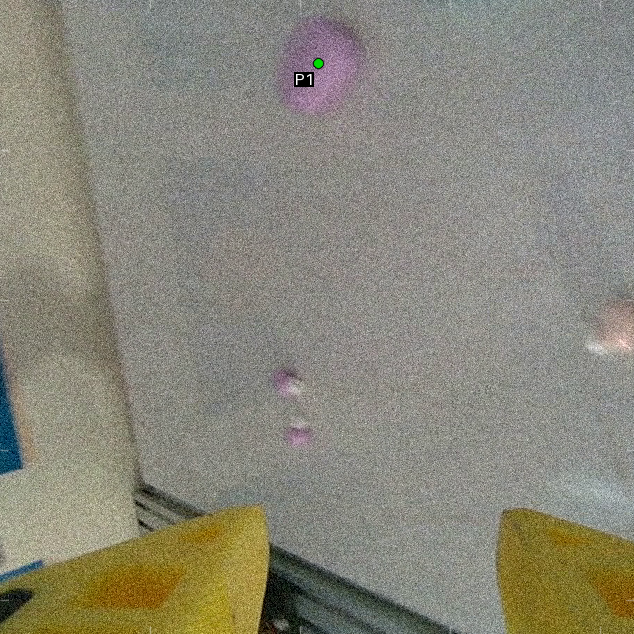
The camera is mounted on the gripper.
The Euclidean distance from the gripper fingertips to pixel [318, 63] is 29.4 cm.
